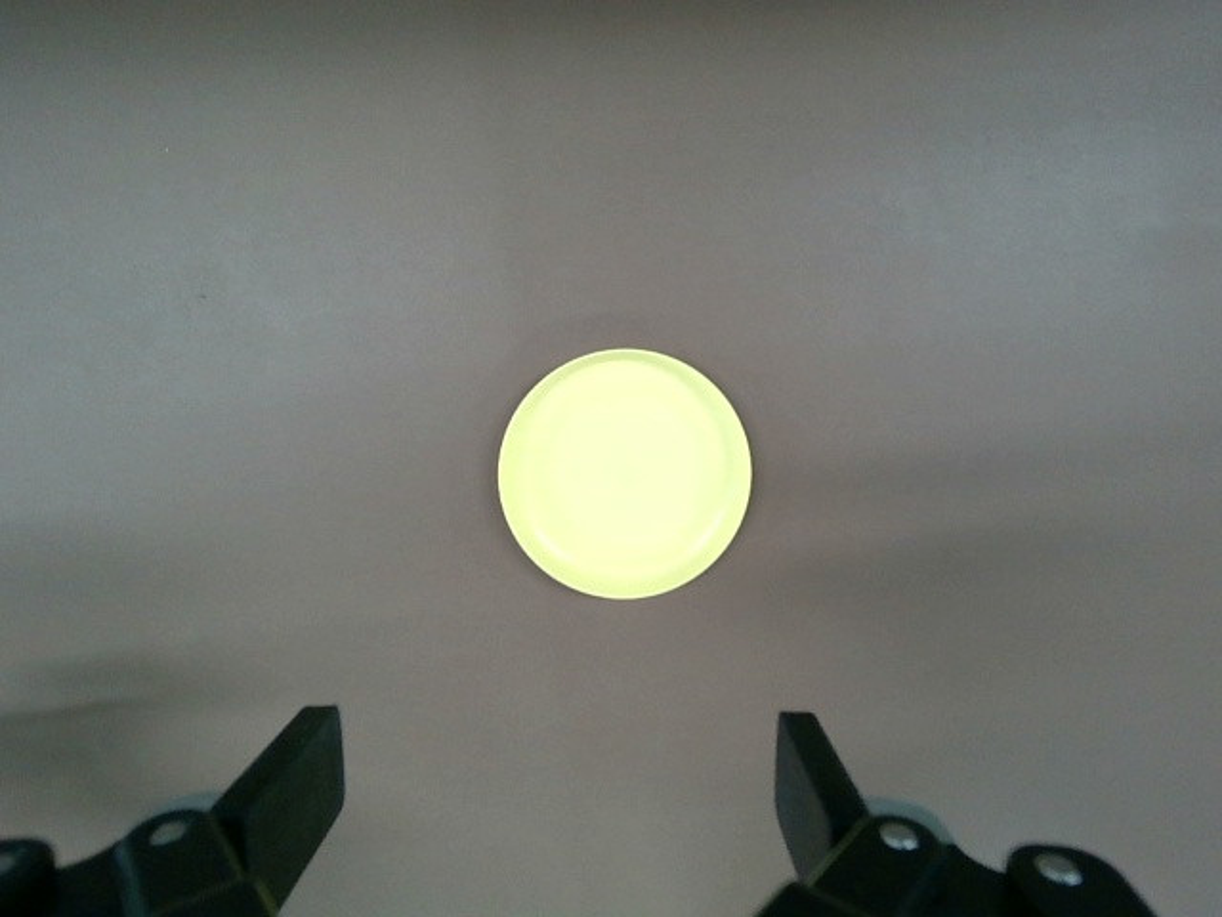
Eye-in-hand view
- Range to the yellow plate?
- roughly 0.548 metres
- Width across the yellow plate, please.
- roughly 0.188 metres
